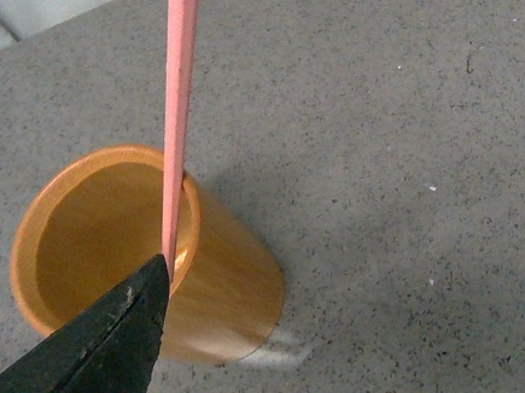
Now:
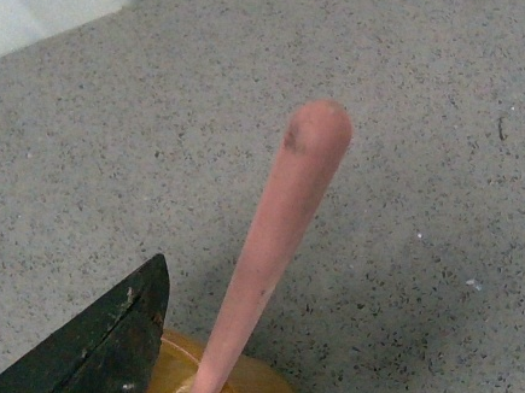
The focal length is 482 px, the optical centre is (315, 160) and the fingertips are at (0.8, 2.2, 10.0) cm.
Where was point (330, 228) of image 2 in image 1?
[316, 142]
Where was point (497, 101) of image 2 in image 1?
[468, 42]
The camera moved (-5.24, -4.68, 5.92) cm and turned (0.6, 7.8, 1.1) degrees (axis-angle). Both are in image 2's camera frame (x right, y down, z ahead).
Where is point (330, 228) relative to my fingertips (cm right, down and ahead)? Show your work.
Same point in image 1: (316, 142)
Lens distortion: small
Corrected for the turn = (316, 142) rotated by (-0.6, -7.8, -1.1) degrees = (250, 148)
Parallax in x = 250 - 330 = -80 px
Pixels from centre = 250 - 315 = -65 px
Depth = (focal length * move right - pixels from centre * move ahead) / parallax = (482 * (-5.24) - (-65) * 5.92) / (-80) = (-2525.68 - (-384.8)) / (-80) = -2140.88 / (-80) = 26.8 cm
Right of the camera = (x - centre x) * depth / focal length = (330 - 315) * 26.8 / 482 = 0.8 cm
Down from the camera = (y - centre y) * depth / focal length = (228 - 160) * 26.8 / 482 = 3.8 cm
From the fingertips = (right, down, depth) - fingertips = (0.8, 3.8, 26.8) - (0.8, 2.2, 10.0) = (0.0, 1.6, 16.8) cm
Would the fingertips close on that exact spot? no
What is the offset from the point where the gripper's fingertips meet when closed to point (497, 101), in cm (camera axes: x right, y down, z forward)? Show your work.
Same point in image 1: (468, 42)
Lens distortion: small
Corrected for the turn = (468, 42) rotated by (-0.6, -7.8, -1.1) degrees = (396, 49)
Parallax in x = 396 - 497 = -101 px
Pixels from centre = 396 - 315 = 81 px
Depth = (focal length * move right - pixels from centre * move ahead) / parallax = (482 * (-5.24) - 81 * 5.92) / (-101) = (-2525.68 - 479.52) / (-101) = -3005.2 / (-101) = 29.8 cm
Right of the camera = (x - centre x) * depth / focal length = (497 - 315) * 29.8 / 482 = 11.3 cm
Down from the camera = (y - centre y) * depth / focal length = (101 - 160) * 29.8 / 482 = -3.6 cm
From the fingertips = (right, down, depth) - fingertips = (11.3, -3.6, 29.8) - (0.8, 2.2, 10.0) = (10.5, -5.8, 19.8) cm
Would the fingertips close on that exact spot? no
